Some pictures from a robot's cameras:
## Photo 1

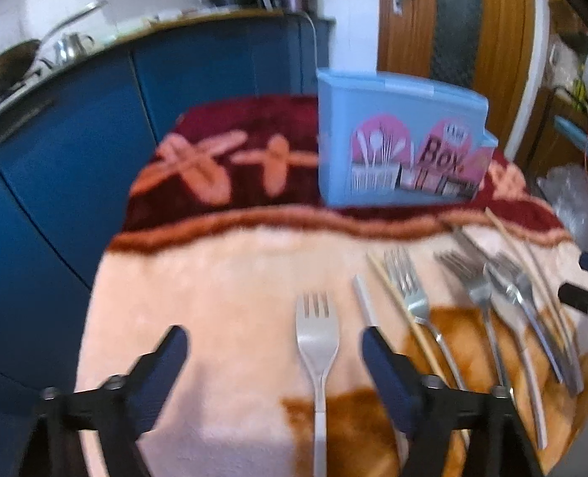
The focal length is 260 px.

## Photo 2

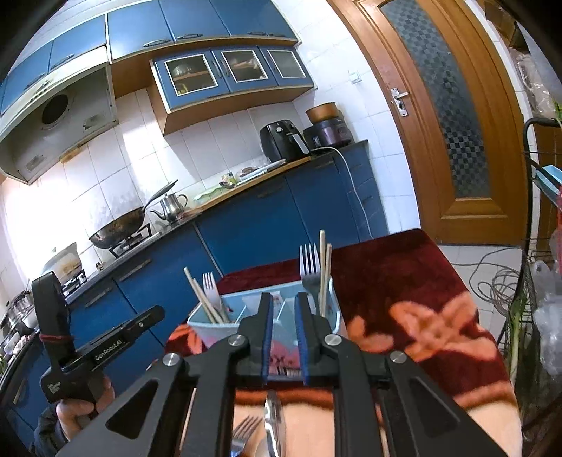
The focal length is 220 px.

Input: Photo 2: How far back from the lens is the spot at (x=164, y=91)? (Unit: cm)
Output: 76.0
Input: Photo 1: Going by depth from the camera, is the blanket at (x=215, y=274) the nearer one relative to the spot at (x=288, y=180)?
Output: Yes.
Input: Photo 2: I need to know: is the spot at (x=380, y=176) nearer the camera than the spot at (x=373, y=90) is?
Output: No.
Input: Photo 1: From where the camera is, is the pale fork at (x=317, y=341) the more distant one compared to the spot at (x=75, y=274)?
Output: No.
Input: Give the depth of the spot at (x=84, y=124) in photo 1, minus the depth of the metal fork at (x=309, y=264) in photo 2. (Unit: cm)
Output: 13.7
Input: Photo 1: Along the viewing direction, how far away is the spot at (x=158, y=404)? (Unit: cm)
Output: 6.8
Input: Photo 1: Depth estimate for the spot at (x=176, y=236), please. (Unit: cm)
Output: 19.9
